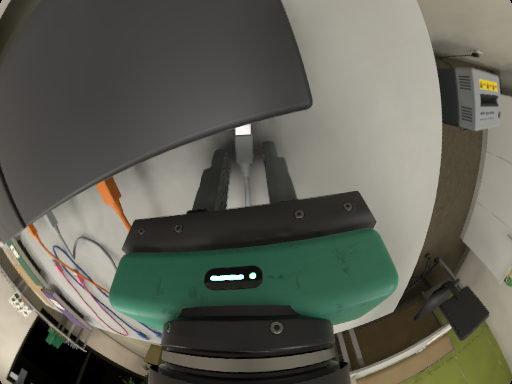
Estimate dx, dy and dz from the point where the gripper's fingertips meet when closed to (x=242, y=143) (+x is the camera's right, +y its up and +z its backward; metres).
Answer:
(-0.002, 0.006, 0.013)

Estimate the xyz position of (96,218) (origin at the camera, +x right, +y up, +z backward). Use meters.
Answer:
(-0.217, -0.036, -0.196)

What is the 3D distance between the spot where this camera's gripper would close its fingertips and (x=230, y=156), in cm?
1.4

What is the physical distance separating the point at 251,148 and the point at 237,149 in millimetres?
11

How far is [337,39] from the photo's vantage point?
0.385 feet

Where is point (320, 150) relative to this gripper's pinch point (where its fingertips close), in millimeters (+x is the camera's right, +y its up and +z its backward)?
(66, 5, -1)

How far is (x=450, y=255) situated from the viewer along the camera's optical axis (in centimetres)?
139.4

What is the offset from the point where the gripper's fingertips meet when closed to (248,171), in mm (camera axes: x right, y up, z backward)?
(2, -15, 0)

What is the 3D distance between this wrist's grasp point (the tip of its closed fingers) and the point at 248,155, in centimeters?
1.0

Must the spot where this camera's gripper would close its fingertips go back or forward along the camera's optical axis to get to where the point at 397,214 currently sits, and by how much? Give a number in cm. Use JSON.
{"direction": "forward", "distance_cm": 3.2}

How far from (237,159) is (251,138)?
0.81 inches

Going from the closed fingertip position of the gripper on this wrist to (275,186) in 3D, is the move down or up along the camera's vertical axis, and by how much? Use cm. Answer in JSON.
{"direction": "down", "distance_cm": 2.9}

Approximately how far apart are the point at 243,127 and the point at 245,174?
0.040m

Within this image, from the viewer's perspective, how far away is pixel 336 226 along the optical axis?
66mm

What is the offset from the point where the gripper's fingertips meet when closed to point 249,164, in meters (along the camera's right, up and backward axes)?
(0.003, -0.009, 0.003)

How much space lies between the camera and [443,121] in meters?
0.525

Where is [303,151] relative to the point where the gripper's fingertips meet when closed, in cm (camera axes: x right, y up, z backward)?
(5.0, 0.4, -0.1)

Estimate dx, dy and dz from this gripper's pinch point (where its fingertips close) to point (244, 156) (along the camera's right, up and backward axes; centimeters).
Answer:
(-0.1, -0.3, 0.9)

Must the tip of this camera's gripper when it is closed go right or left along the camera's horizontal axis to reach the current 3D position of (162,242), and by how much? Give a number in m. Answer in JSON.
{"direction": "left", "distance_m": 0.030}

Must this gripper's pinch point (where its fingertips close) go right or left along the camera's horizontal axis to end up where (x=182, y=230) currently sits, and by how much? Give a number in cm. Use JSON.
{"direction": "left", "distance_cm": 2.2}
